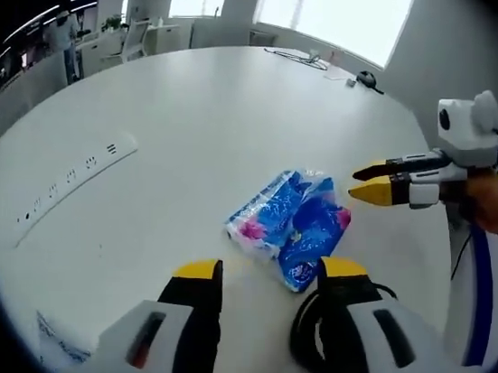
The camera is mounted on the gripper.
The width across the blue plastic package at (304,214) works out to 109 mm.
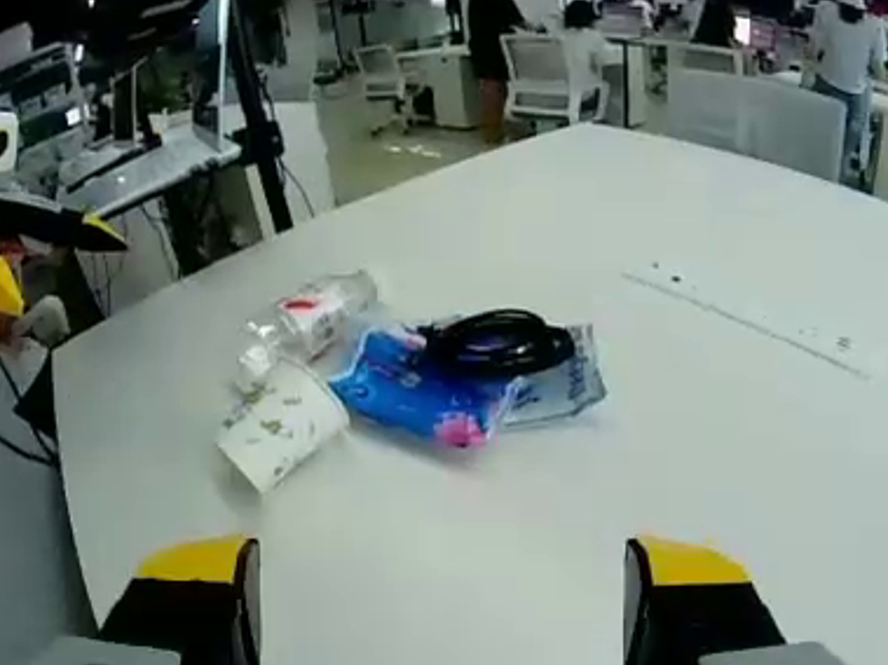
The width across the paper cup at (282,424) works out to 55 mm.
